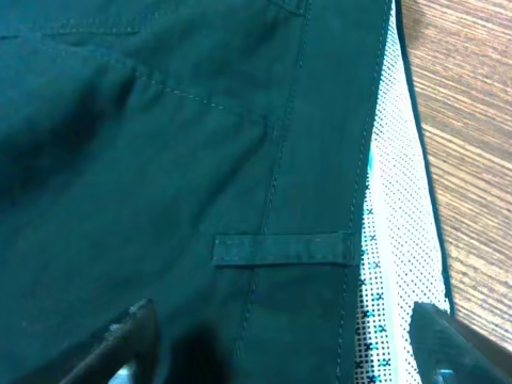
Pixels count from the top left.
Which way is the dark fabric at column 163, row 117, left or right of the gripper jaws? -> Left, that's it.
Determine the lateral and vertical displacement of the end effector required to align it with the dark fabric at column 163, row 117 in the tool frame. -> It's 0.054 m left and 0.039 m up in the gripper's frame.
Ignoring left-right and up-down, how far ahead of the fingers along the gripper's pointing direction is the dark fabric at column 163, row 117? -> Something like 0.071 m.
